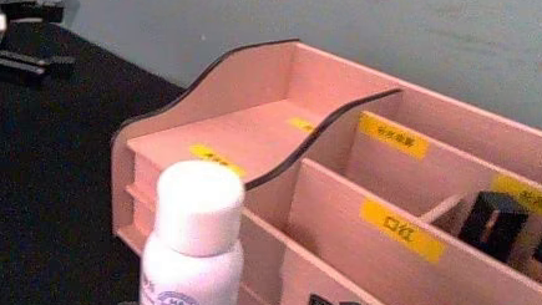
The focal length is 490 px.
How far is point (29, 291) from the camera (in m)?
0.327
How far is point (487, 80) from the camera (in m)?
0.403
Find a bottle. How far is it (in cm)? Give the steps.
Location: (192, 260)
Endpoints: (139, 293), (236, 300)
Span in pixels = √((236 − 139)² + (300 − 293)²) = 97 px
Actual span ≈ 4.2 cm
Distance = focal length × actual span / span in pixels = 490 × 4.2 / 97 = 21.2 cm
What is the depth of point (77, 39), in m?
0.824
